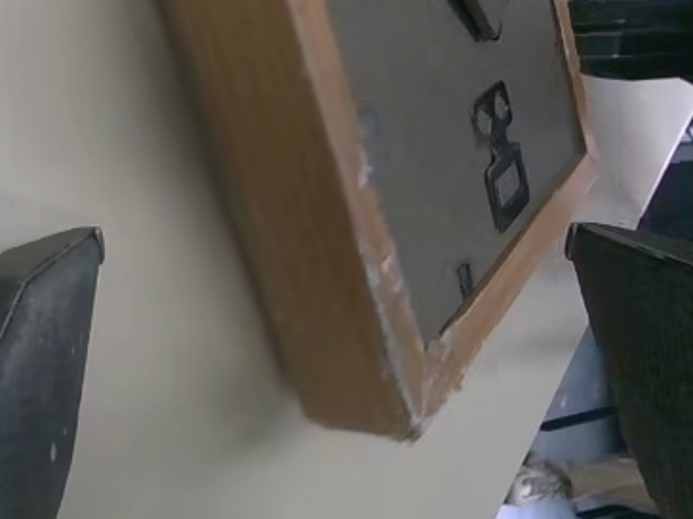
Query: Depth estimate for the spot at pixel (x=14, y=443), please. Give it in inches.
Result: Looks like 2.6 inches.
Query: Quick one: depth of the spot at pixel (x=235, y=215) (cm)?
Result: That's 11.8 centimeters.
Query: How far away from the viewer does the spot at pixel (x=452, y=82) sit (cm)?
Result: About 14.0 centimeters from the camera.
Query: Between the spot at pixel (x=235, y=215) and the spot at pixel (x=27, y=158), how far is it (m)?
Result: It comes to 0.035 meters.
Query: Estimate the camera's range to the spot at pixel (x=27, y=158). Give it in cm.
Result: The camera is 9.2 centimeters from the spot at pixel (x=27, y=158).
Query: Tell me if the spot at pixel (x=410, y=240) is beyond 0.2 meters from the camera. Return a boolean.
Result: False
